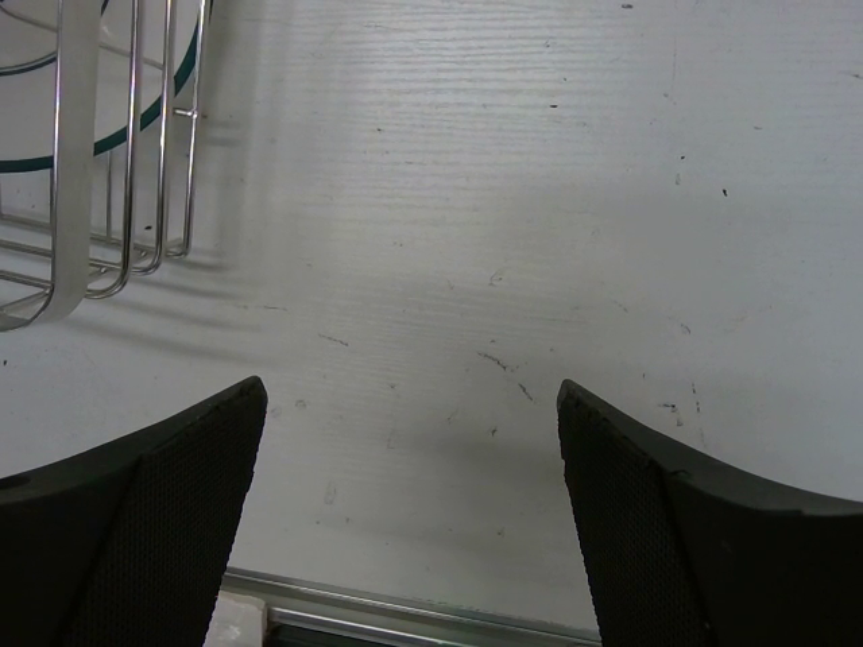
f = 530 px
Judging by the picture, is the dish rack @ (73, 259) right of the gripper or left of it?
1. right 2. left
2. left
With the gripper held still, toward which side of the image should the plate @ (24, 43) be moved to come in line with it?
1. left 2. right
2. right
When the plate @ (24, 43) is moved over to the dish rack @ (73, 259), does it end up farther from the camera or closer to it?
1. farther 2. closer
2. closer
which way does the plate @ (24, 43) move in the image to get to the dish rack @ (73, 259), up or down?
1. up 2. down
2. down
